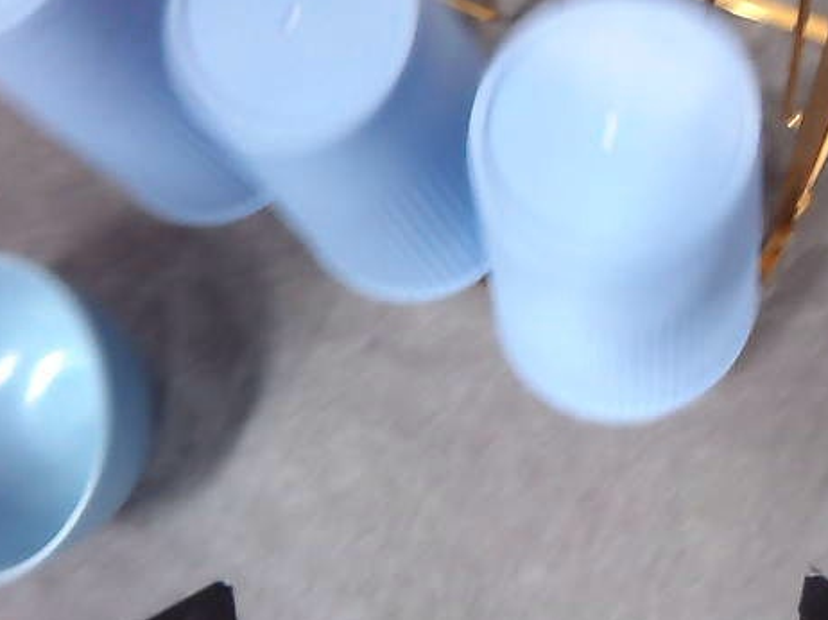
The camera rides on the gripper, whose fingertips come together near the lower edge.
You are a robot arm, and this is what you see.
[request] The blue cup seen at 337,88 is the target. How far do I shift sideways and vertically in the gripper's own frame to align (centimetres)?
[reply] left 3.8 cm, up 7.4 cm
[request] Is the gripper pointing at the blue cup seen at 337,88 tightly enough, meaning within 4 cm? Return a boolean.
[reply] false
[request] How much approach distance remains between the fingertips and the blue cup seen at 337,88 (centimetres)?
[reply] 7.7 cm
